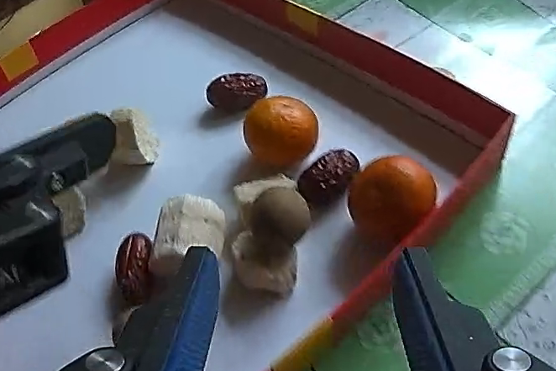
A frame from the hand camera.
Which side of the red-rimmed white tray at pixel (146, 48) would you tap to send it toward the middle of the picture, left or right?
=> Left.
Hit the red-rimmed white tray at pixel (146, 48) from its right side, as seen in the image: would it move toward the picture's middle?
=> No.
